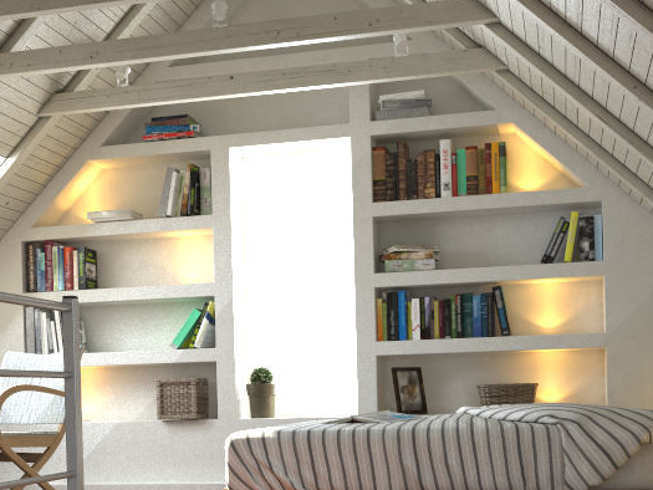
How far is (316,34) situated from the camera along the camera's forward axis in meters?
4.21

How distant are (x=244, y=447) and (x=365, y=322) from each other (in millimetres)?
1936

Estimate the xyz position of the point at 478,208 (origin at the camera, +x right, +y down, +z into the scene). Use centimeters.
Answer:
(69, -16, 514)

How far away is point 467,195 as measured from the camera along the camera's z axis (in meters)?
5.16

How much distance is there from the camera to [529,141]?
17.2ft

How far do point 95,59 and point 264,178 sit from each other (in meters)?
1.48

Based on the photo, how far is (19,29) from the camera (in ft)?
14.9

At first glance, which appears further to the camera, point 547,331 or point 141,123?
point 141,123

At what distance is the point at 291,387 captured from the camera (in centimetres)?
559

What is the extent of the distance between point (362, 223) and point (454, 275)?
502 mm

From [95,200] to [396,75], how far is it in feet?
6.16

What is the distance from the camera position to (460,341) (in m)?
5.08

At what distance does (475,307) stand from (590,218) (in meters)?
0.64

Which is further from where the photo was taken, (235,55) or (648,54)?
(235,55)

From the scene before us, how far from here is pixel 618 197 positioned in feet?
16.5

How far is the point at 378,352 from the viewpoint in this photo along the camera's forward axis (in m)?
5.15

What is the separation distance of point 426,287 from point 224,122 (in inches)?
52.9

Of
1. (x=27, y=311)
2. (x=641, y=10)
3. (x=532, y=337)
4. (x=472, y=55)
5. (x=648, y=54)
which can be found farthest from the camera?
(x=27, y=311)

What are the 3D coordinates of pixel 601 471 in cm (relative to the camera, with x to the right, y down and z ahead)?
(76, 63, 300)

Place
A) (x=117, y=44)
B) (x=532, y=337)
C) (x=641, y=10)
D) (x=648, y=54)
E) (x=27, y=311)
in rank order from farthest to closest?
(x=27, y=311) > (x=532, y=337) > (x=117, y=44) > (x=648, y=54) > (x=641, y=10)

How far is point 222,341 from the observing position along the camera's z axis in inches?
210

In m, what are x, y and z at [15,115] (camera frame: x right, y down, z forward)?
(-1.39, -0.58, 4.96)

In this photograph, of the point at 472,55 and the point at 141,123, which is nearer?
the point at 472,55
